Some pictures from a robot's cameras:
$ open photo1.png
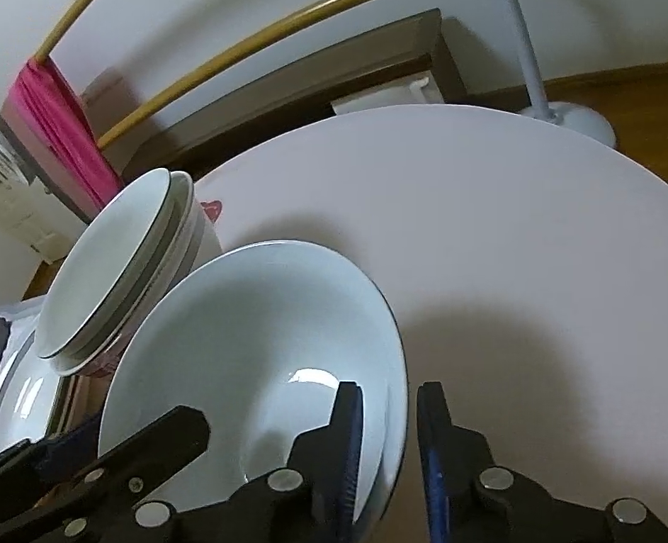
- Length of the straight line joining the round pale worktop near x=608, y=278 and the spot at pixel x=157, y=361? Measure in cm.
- 16.9 cm.
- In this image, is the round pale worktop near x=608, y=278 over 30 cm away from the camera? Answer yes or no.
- No.
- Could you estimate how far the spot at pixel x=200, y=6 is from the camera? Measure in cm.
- 127.4 cm.
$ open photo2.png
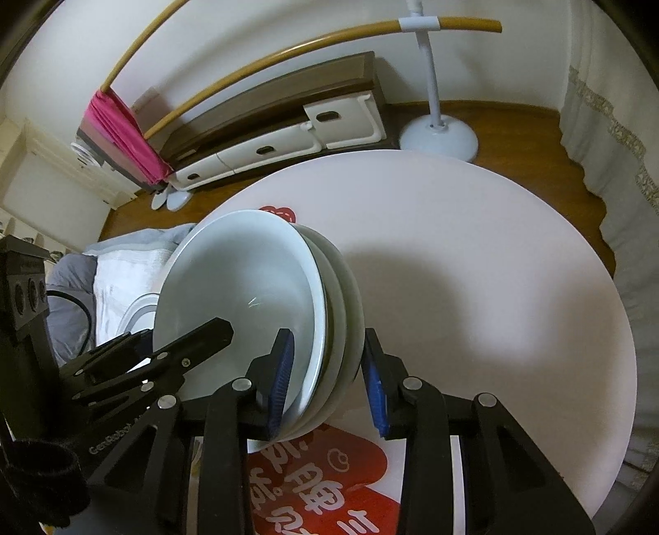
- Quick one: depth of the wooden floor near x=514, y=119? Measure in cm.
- 85.9 cm.
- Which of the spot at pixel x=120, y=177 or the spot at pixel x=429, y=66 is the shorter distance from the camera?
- The spot at pixel x=429, y=66.
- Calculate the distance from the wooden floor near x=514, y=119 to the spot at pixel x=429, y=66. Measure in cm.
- 64.6 cm.
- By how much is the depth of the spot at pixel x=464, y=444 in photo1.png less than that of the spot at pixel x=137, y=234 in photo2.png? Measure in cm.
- 75.9 cm.
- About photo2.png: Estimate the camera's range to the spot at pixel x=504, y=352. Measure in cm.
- 12.9 cm.
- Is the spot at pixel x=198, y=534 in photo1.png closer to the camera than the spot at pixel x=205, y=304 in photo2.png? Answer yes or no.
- Yes.
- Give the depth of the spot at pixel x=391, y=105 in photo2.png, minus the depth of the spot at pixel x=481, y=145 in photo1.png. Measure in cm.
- 90.7 cm.
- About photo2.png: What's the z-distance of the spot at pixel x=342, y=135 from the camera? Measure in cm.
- 101.3 cm.
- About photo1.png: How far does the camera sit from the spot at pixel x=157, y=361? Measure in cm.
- 15.5 cm.
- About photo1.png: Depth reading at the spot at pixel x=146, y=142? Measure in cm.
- 187.0 cm.
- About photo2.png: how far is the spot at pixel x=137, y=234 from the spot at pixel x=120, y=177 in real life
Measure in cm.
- 203.9 cm.
